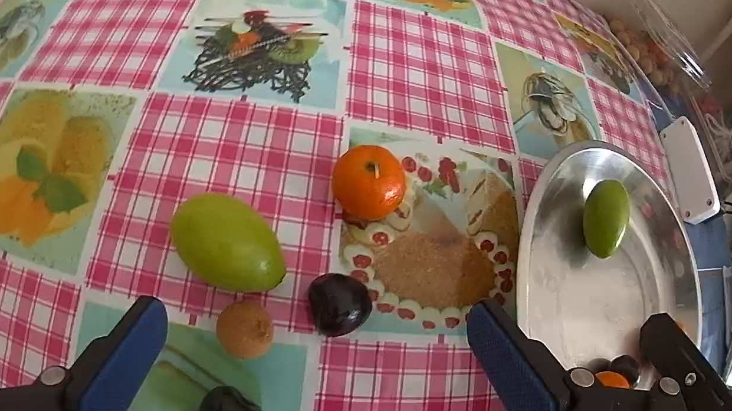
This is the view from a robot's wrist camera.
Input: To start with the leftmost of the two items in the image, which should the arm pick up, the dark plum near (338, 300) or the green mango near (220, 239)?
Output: The green mango.
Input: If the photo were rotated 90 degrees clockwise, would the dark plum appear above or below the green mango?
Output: Below.
